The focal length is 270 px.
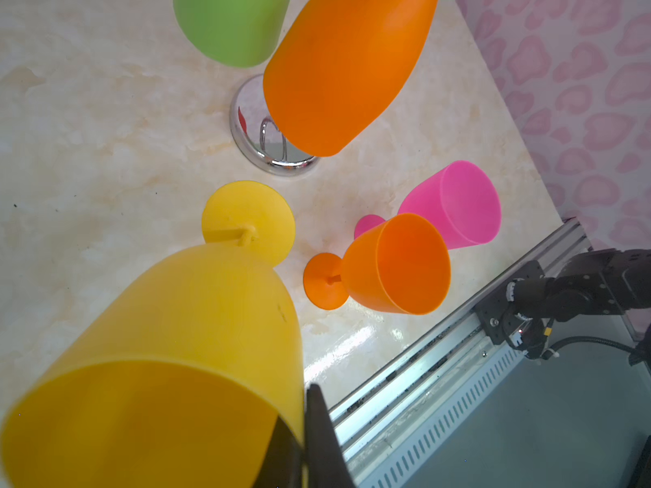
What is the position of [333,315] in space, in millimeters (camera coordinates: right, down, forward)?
(9, 93, 382)

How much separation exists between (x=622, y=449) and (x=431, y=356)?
472 mm

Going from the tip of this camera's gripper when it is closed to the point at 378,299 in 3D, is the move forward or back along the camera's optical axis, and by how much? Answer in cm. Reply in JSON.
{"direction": "forward", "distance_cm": 14.3}

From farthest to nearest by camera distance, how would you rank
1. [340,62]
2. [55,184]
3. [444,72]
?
[444,72], [55,184], [340,62]

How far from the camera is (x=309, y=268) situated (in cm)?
37.9

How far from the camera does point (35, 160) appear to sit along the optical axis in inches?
10.58

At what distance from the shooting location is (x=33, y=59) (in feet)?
0.94

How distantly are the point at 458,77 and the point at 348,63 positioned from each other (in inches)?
23.17

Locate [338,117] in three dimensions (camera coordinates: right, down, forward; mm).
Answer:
(7, -77, 179)

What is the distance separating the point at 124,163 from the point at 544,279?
0.63 m

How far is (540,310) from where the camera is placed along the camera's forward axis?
0.46m

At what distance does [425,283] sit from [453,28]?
25.69 inches

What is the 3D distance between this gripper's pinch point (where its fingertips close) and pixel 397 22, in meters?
0.17

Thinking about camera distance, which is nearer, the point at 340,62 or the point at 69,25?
the point at 340,62

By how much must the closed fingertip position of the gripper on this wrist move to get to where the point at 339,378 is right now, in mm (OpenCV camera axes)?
(26, 117, 274)

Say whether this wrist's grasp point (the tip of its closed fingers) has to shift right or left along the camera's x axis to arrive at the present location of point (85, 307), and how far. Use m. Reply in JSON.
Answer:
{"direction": "left", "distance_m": 0.243}

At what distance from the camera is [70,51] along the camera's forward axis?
0.30m

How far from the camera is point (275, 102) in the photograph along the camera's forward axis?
188mm

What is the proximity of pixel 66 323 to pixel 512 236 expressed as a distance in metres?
0.72

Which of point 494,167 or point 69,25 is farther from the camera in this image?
point 494,167

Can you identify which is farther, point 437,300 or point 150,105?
point 150,105

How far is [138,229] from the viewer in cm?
29.9

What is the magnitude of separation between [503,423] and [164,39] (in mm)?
744

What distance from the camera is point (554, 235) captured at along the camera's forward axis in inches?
25.23

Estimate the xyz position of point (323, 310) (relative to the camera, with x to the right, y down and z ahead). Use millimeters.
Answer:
(-5, 86, 377)

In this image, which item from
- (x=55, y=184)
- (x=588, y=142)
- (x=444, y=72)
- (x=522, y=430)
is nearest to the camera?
(x=55, y=184)

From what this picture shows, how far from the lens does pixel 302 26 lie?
16.1 centimetres
